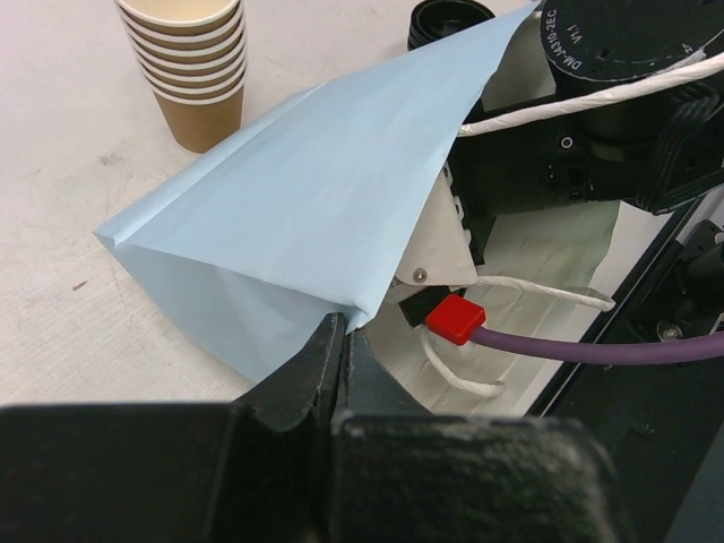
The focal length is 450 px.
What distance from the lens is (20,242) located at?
1.230 ft

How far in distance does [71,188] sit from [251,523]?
0.451 metres

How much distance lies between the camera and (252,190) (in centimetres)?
22.8

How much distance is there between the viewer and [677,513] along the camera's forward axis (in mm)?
391

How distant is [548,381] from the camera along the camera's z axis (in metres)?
0.418

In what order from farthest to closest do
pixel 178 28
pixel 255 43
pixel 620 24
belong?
pixel 255 43
pixel 178 28
pixel 620 24

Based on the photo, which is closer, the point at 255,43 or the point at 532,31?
the point at 532,31

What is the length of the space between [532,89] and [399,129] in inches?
2.31

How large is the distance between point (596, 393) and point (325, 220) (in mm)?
367

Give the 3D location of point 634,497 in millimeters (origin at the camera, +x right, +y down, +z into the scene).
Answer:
(243, 195, 389)

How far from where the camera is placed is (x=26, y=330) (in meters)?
0.349

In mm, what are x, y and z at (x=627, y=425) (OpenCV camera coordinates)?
(252, 140, 413)

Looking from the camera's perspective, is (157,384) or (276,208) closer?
(276,208)

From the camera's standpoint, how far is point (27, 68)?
444 millimetres

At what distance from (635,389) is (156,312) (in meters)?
0.451

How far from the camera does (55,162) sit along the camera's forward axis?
41.0cm

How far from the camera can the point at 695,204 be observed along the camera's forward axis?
0.553m

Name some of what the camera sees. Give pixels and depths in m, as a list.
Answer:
- bag (307, 192): 0.196 m
